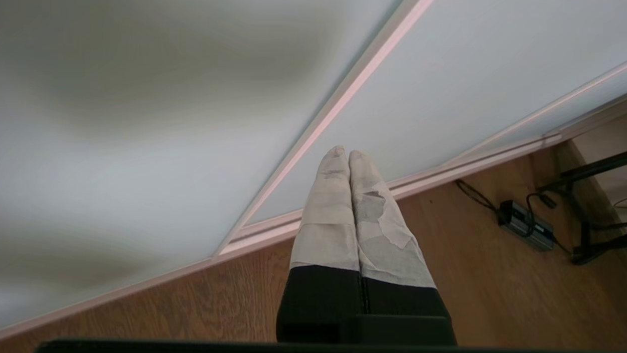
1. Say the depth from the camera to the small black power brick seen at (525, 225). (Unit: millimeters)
1152 millimeters
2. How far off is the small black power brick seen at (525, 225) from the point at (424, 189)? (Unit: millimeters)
396 millimeters
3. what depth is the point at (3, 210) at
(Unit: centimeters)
22.6 centimeters
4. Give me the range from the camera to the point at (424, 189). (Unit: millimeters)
1146 millimeters
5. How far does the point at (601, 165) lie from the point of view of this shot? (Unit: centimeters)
118.0 centimeters
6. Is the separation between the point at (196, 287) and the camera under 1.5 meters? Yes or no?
Yes
